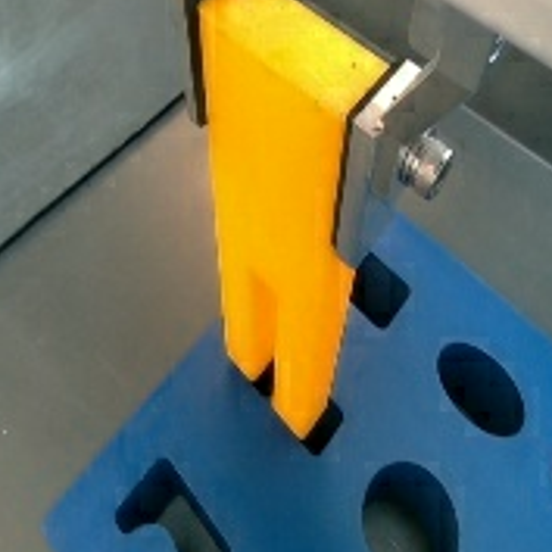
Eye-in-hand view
How far away from the viewer does pixel (341, 444) sit?
Answer: Approximately 23.4 centimetres.
Quick one: depth of pixel (466, 176)?
Answer: Estimated at 37.5 centimetres.
Work out how far pixel (332, 73) is from the camera's viewpoint.
Answer: Around 11.1 centimetres.
the depth at pixel (388, 191)?
Answer: Approximately 11.4 centimetres.
Pixel (241, 160) from pixel (332, 73), distance?
Answer: My estimate is 3.9 centimetres.
Which is at a greater distance from the camera, pixel (157, 254) or pixel (241, 160)?
Answer: That's pixel (157, 254).
From the camera, how far is pixel (307, 297)?
Answer: Pixel (307, 297) sits about 15.6 centimetres away.
